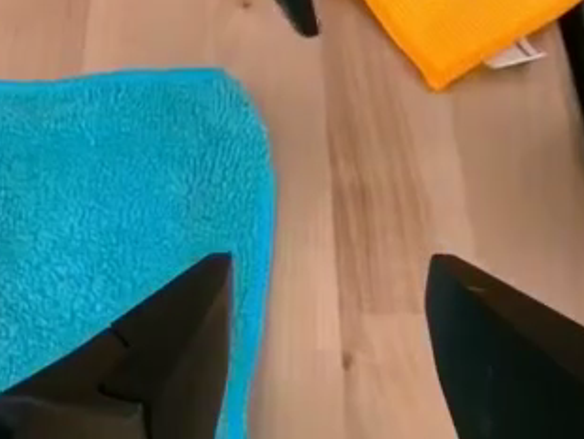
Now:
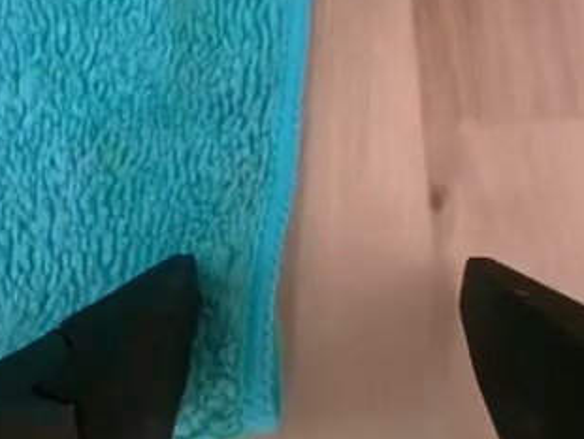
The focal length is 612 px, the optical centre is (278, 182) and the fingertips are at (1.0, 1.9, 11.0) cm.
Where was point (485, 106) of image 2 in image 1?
[376, 303]
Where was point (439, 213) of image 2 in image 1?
[348, 372]
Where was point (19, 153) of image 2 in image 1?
[91, 328]
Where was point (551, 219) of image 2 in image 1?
[417, 378]
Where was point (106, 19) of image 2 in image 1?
[148, 245]
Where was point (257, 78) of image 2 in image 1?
[238, 283]
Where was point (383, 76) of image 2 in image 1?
[315, 285]
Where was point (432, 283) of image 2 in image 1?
[345, 418]
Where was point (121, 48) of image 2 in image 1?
[157, 264]
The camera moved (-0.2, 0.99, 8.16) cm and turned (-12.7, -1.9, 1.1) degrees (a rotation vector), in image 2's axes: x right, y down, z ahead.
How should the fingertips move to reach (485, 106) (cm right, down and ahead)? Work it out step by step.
Match in image 1: (376, 303)
Lens distortion: small
Corrected for the turn = (376, 303) rotated by (12.7, 1.9, -1.1) degrees = (396, 164)
Shift in x = 396 - 485 = -89 px
Pixels from centre = 396 - 278 = 118 px
Depth = (focal length × move right - pixels from centre × move ahead) / shift = (612 × (-0.2) - 118 × 8.16) / (-89) = (-122.4 - 962.88) / (-89) = -1085.28 / (-89) = 12.2 cm
Right of the camera = (x - centre x) × depth / focal length = (485 - 278) × 12.2 / 612 = 4.1 cm
Down from the camera = (y - centre y) × depth / focal length = (106 - 182) × 12.2 / 612 = -1.5 cm
Offset = (right, down, depth) - fingertips = (4.1, -1.5, 12.2) - (1.0, 1.9, 11.0) = (3.1, -3.4, 1.2) cm
Between the fingers? no
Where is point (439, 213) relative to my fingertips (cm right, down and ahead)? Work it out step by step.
Match in image 1: (348, 372)
Lens distortion: small
Corrected for the turn = (348, 372) rotated by (12.7, 1.9, -1.1) degrees = (368, 230)
Shift in x = 368 - 439 = -71 px
Pixels from centre = 368 - 278 = 90 px
Depth = (focal length × move right - pixels from centre × move ahead) / shift = (612 × (-0.2) - 90 × 8.16) / (-71) = (-122.4 - 734.4) / (-71) = -856.8 / (-71) = 12.1 cm
Right of the camera = (x - centre x) × depth / focal length = (439 - 278) × 12.1 / 612 = 3.2 cm
Down from the camera = (y - centre y) × depth / focal length = (213 - 182) × 12.1 / 612 = 0.6 cm
Offset = (right, down, depth) - fingertips = (3.2, 0.6, 12.1) - (1.0, 1.9, 11.0) = (2.2, -1.3, 1.1) cm
Between the fingers? no
